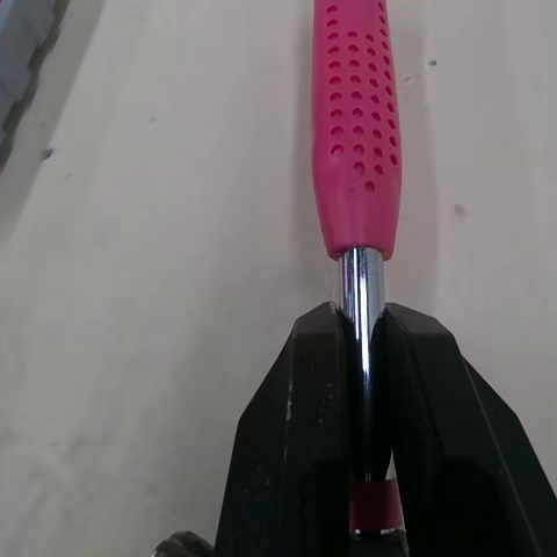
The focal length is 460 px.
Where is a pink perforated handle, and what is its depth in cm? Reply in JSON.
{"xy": [356, 157], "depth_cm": 10.5}
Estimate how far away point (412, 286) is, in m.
0.128
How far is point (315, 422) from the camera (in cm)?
6.1
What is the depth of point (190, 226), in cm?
13.6
